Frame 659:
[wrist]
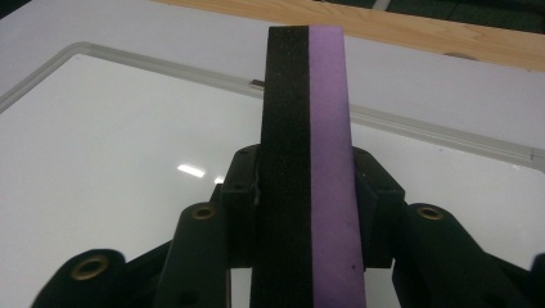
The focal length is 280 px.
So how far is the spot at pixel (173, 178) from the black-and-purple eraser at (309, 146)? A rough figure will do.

around 13cm

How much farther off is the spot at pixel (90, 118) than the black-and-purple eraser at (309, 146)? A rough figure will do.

around 14cm

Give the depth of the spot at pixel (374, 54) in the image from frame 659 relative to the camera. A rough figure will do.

around 28cm

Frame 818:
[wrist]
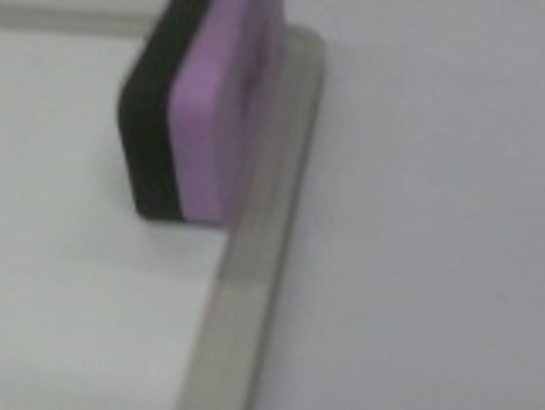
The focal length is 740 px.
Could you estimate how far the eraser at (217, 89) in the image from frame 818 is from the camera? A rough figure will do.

around 20cm

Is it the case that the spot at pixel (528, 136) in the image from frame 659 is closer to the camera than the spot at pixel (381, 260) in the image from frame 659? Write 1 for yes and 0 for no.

0

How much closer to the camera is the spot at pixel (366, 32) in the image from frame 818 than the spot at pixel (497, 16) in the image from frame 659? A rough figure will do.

105cm

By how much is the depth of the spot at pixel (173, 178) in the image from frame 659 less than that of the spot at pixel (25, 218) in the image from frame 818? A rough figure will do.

4cm

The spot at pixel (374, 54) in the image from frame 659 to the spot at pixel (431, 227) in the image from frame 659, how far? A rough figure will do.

around 25cm

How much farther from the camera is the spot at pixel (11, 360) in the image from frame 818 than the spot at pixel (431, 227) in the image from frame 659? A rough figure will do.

13cm

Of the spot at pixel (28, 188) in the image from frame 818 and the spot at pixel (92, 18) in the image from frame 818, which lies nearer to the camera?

the spot at pixel (28, 188) in the image from frame 818

